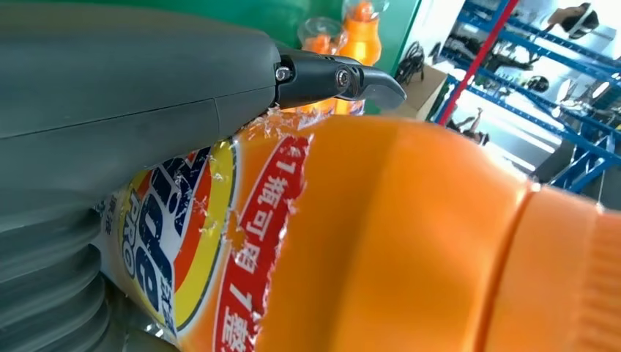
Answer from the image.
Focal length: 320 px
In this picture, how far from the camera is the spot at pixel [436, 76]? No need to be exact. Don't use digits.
Eighty-eight centimetres.
